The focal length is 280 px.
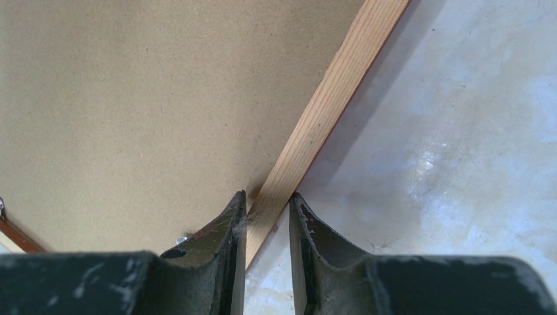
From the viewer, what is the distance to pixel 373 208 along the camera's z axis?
0.462 ft

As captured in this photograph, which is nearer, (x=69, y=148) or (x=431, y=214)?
(x=431, y=214)

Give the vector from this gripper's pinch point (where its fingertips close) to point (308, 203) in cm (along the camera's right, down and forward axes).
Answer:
(2.0, 0.3, 0.3)

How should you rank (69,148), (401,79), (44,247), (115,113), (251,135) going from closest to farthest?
(401,79) < (251,135) < (115,113) < (69,148) < (44,247)

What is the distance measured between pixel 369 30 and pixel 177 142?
0.113 meters

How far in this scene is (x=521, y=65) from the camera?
10.8cm

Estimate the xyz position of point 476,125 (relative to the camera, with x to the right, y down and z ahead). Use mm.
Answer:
(83, -14, 118)

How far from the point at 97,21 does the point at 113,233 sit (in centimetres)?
13.8

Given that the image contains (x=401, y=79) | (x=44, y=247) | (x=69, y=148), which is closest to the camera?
(x=401, y=79)

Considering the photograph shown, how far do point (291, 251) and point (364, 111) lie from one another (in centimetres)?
7.9

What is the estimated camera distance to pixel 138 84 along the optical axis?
0.160m

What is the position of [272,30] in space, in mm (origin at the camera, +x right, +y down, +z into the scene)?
(-3, -58, 128)

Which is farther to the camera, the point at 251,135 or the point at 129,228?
the point at 129,228

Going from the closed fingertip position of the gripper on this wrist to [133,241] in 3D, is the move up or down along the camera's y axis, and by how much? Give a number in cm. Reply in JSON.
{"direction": "down", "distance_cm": 3.7}

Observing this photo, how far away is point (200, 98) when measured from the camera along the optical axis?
149mm

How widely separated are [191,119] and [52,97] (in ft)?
0.357

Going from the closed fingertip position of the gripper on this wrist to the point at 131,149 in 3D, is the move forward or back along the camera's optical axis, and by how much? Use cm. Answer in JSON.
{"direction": "forward", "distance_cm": 2.5}

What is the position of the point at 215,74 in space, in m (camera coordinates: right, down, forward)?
(-0.032, -0.043, 0.143)

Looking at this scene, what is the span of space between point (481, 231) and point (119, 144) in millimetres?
202

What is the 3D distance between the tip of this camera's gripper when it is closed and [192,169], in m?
0.050

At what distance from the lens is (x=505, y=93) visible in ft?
0.366

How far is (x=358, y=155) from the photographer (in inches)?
5.40

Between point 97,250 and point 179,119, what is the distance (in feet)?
0.439

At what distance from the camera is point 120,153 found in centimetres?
17.8

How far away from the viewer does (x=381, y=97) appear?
0.417 feet

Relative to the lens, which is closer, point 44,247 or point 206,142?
point 206,142

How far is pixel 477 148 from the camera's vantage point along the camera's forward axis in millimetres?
120
